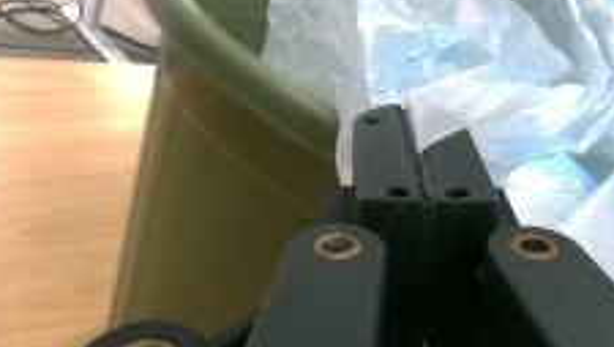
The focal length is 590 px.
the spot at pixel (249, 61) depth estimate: 15.1 centimeters
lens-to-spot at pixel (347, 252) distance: 7.5 centimeters
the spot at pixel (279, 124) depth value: 14.6 centimeters
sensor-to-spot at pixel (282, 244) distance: 17.5 centimeters
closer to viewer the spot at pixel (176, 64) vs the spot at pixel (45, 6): The spot at pixel (176, 64)
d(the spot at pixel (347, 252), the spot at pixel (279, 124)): 7.5 centimeters
